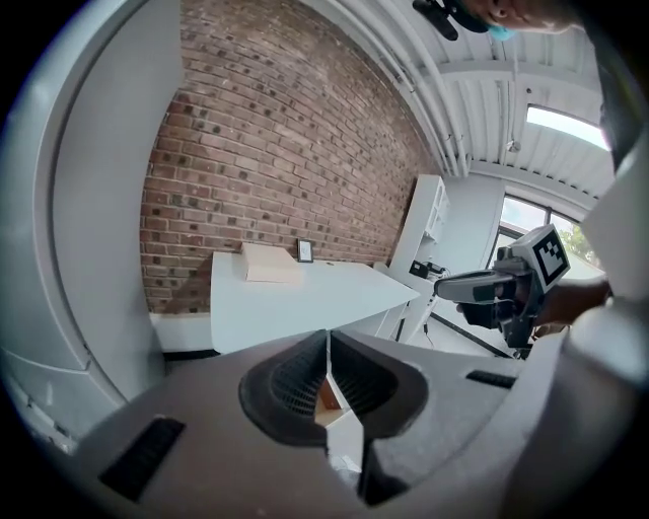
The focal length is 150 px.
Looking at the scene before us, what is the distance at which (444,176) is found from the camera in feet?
7.38

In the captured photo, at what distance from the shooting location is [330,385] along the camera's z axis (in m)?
0.42

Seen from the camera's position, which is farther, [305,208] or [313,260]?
[313,260]

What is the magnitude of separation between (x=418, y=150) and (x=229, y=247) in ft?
7.16

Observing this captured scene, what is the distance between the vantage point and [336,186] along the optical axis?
0.99m

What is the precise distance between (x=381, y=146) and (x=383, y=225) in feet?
2.48

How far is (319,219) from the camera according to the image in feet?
3.31

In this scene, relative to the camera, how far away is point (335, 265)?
111.0 centimetres

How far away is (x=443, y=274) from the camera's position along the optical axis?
1582 millimetres

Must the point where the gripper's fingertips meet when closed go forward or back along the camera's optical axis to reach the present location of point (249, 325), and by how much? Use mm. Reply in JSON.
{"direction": "forward", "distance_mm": 226}

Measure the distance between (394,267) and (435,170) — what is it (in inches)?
71.52

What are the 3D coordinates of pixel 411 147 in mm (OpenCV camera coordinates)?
(943, -1208, 1379)

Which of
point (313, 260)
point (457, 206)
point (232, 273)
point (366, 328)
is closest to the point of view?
point (232, 273)

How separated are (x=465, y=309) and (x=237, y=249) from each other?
2.929 ft

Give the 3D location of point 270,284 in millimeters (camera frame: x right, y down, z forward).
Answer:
(-217, 113, 561)

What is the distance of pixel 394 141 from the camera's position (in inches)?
46.62

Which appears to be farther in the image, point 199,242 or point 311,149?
point 311,149

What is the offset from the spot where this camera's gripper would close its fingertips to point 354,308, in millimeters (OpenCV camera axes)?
(101, 161, 477)

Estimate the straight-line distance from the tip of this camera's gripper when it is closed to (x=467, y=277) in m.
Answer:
0.19

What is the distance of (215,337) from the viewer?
0.865ft

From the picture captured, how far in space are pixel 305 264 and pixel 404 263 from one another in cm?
124.9

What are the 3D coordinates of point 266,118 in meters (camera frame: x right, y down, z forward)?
(-0.301, -0.680, 0.576)

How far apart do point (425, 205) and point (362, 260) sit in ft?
3.16

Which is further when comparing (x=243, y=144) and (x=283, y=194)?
(x=283, y=194)

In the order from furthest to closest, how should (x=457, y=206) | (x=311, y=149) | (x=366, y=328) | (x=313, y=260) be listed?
(x=457, y=206), (x=313, y=260), (x=366, y=328), (x=311, y=149)

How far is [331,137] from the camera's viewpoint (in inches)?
32.46

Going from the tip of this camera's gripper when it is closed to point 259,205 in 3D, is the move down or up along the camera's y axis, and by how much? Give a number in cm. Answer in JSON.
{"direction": "up", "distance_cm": 31.3}
